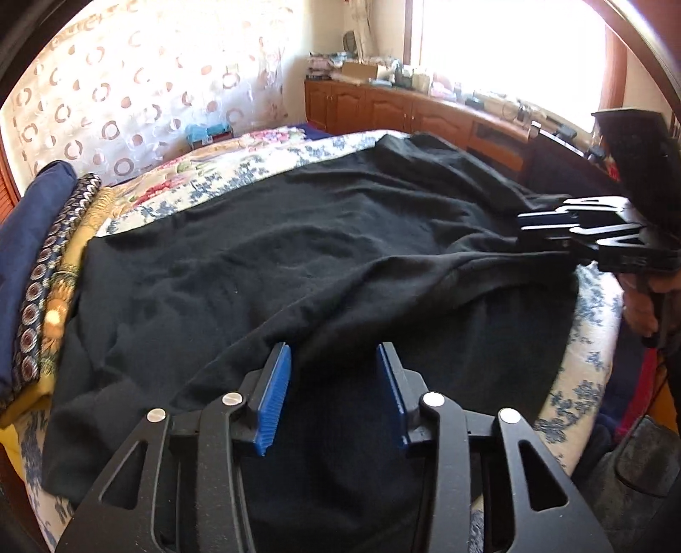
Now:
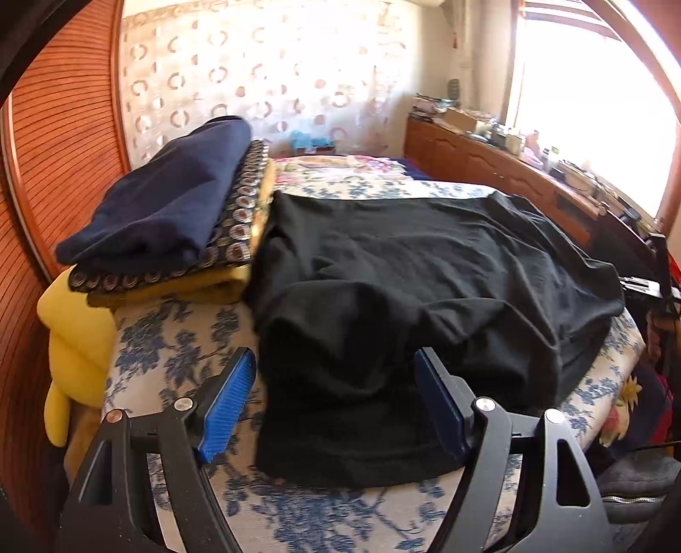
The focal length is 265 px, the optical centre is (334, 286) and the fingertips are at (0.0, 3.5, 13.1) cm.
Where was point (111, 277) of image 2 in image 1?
out of view
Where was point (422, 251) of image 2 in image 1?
[261, 261]
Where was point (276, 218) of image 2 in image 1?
[81, 283]
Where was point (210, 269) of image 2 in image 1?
[22, 393]
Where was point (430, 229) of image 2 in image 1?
[282, 219]
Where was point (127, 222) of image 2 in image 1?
out of view
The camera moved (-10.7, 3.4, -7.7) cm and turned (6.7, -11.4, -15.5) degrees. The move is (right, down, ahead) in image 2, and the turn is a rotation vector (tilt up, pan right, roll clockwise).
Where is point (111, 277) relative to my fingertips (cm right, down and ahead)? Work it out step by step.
Match in image 1: out of view, so can't triangulate
Depth ≈ 15.4 cm
Right of the camera ≈ -17.8 cm
Down from the camera ≈ -0.7 cm
From the fingertips = (right, down, depth) − fingertips = (-17.8, -0.7, 15.4) − (0.0, 3.5, 13.1) = (-17.8, -4.2, 2.3) cm
Would closing now pinch that exact spot? no
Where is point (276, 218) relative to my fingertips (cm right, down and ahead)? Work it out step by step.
Match in image 1: (81, 283)
Lens distortion: too large to triangulate
Depth ≈ 24.5 cm
Right of the camera ≈ -5.6 cm
Down from the camera ≈ -6.6 cm
From the fingertips = (right, down, depth) − fingertips = (-5.6, -6.6, 24.5) − (0.0, 3.5, 13.1) = (-5.6, -10.1, 11.4) cm
Would closing now pinch that exact spot? no
